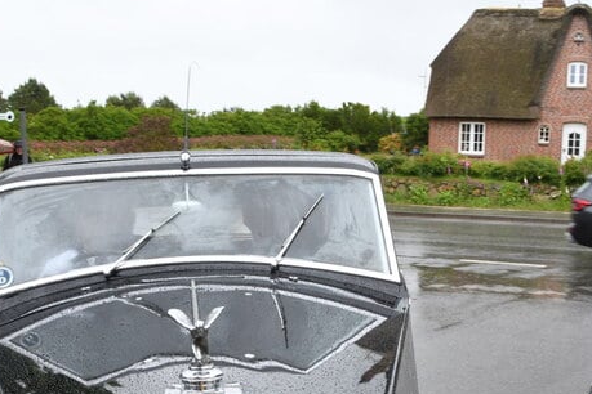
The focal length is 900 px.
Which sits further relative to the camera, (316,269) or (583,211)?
(583,211)

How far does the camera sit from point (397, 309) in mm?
3336

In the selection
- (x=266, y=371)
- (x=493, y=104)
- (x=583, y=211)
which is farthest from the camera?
(x=493, y=104)

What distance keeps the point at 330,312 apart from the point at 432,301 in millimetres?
7451

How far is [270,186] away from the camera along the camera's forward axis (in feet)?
12.4

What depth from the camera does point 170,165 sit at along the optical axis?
12.4 ft

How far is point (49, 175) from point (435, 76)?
37121 millimetres

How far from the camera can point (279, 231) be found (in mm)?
3641

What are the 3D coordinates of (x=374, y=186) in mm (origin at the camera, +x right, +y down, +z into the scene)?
(339, -45, 3912)

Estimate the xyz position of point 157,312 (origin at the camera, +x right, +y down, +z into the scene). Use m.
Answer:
(-0.47, 0.39, 3.05)

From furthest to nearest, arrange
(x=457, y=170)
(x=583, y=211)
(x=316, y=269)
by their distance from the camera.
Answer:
(x=457, y=170), (x=583, y=211), (x=316, y=269)

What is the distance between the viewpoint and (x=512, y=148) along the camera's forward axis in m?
38.0

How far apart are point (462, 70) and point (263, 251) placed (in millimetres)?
36636

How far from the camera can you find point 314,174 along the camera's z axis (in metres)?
3.84

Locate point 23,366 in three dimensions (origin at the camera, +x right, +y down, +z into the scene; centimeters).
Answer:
(-85, 53, 279)

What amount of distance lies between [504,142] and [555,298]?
28190mm

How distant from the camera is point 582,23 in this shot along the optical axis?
37.9 metres

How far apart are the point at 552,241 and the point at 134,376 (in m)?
14.7

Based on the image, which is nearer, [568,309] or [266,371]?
[266,371]

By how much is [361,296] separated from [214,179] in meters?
0.83

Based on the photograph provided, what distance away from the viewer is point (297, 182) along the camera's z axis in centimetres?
379

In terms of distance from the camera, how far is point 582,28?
37.8 metres

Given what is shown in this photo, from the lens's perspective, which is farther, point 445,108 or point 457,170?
point 445,108
